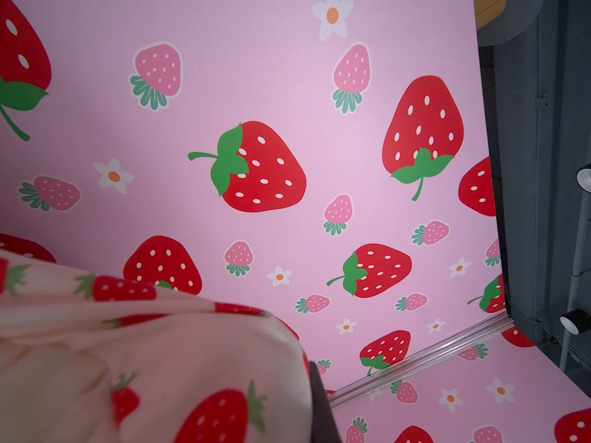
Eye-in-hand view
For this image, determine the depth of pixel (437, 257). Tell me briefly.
The z-distance from the camera to pixel (437, 257) is 24.9 inches.
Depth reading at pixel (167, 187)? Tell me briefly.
Seen from the camera, pixel (167, 187) lies at a depth of 19.1 inches.
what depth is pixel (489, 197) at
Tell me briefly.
In camera coordinates, pixel (489, 197) has a depth of 22.3 inches.
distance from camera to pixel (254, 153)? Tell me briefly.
The distance between the lens and pixel (254, 153) is 18.6 inches.
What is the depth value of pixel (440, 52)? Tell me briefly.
The range from the camera to pixel (440, 52) is 16.6 inches.
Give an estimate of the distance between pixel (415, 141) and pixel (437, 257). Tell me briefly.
Measured in 3D, the distance from pixel (415, 141) to pixel (437, 257) is 12.1 inches.
